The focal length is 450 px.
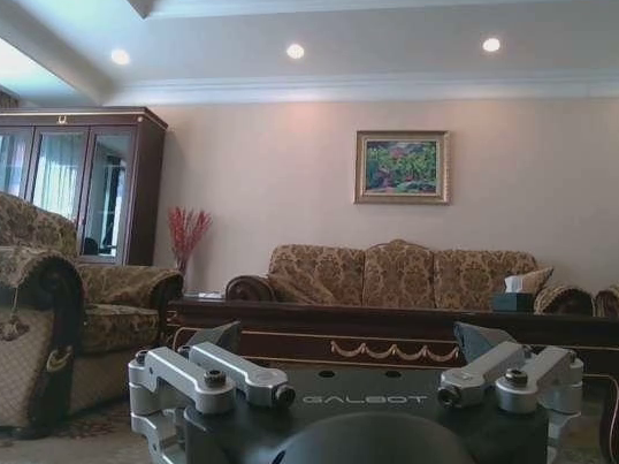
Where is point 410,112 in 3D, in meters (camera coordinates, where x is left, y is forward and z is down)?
(-0.878, 3.879, -1.043)

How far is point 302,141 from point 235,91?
31.80 inches

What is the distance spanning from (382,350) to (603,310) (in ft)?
5.400

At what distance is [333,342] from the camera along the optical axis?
1623 mm

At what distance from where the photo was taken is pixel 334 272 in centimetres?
346.1

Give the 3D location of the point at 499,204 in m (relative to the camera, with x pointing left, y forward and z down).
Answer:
(-1.564, 3.630, -0.227)

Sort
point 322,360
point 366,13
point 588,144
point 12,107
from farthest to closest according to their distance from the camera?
point 12,107
point 588,144
point 366,13
point 322,360

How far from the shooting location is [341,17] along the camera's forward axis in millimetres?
3163

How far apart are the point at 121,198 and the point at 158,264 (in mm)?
664

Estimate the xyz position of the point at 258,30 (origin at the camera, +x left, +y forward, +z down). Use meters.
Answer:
(0.383, 3.376, -1.515)

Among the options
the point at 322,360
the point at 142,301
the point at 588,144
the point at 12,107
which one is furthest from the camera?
the point at 12,107

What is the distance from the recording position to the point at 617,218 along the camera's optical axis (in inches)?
135.97

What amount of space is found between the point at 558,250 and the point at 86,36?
411.8 cm

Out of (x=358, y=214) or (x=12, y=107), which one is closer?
(x=358, y=214)

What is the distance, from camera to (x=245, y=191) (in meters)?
4.017

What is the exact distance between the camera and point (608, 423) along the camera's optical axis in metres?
1.428

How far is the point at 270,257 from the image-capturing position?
12.679ft

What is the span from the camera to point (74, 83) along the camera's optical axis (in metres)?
4.001

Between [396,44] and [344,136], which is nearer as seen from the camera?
[396,44]

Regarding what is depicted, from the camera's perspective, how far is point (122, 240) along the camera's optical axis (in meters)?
3.702

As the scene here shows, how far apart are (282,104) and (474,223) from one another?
1.987 metres

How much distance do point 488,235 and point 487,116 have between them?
3.355ft

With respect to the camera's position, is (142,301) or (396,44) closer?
(142,301)
